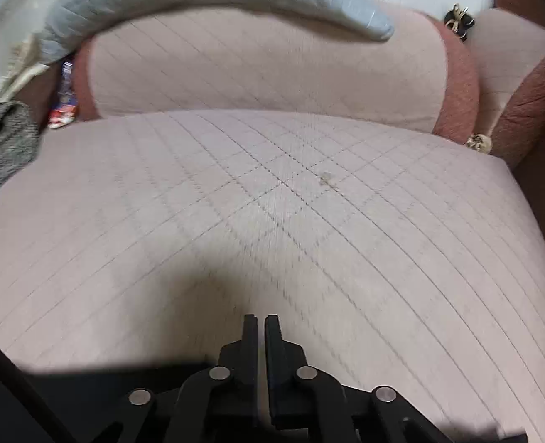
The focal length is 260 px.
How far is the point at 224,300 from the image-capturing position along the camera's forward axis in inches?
6.64

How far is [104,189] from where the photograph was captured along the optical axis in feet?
0.809

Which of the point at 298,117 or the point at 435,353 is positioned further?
the point at 298,117

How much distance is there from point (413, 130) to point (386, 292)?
1.065 feet

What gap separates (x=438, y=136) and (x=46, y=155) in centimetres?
69.8

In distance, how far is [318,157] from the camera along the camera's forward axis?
0.900 ft

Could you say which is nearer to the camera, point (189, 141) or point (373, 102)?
point (189, 141)

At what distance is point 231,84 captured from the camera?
364mm

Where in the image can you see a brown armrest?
(526, 97)

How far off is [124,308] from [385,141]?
13.69 inches

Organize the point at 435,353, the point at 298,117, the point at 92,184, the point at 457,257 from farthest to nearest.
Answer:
the point at 298,117, the point at 92,184, the point at 457,257, the point at 435,353

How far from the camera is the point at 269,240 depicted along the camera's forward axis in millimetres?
202

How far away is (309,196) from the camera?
23.3 cm

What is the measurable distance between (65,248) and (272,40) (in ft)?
1.249

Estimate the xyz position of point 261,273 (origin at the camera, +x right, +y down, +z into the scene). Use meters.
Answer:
(-0.008, 0.038, 0.183)

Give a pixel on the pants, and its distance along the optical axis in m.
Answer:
(94, 378), 0.115 m

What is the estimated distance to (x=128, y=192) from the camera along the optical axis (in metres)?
0.240

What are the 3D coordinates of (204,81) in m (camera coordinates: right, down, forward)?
(-0.105, -0.232, 0.363)

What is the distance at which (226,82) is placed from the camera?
36.2 centimetres
